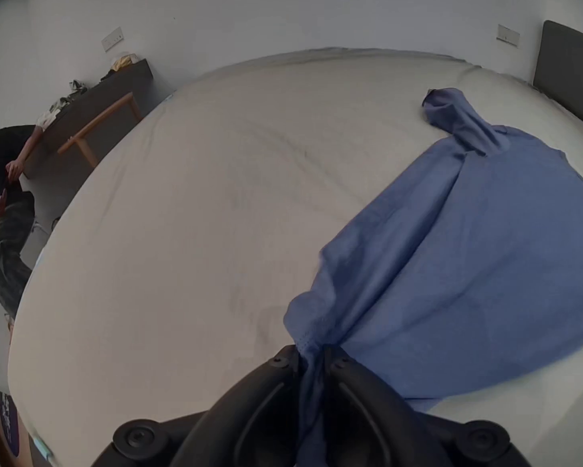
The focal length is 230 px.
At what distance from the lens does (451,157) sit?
236 millimetres

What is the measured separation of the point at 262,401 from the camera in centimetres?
6.2

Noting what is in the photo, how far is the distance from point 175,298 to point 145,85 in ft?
4.709

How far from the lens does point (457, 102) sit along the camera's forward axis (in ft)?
0.853

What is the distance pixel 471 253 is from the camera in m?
0.158

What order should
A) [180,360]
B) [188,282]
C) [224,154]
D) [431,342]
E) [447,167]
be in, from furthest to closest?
[224,154] > [447,167] > [188,282] > [180,360] > [431,342]

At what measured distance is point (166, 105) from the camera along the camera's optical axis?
0.711m

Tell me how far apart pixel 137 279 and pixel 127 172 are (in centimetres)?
31.4

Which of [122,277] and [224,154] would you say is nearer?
[122,277]

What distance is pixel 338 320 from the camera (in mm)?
139

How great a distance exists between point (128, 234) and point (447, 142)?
459mm

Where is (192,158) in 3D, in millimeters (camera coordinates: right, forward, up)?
(-166, 348, 125)

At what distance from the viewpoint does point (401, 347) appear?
5.06 inches

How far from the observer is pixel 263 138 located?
33.8 centimetres

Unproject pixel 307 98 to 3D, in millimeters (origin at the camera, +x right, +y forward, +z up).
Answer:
(28, 425, 282)

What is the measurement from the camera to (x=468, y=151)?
0.238 m

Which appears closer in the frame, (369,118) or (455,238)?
(455,238)

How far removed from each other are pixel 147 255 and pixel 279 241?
6.39 inches

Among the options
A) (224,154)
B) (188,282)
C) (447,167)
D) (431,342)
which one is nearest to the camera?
(431,342)

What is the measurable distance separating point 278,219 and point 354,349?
0.142m

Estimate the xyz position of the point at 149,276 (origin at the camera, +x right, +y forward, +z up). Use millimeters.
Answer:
(-156, 215, -44)

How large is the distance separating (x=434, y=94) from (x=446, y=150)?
0.490 ft

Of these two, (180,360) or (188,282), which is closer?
(180,360)
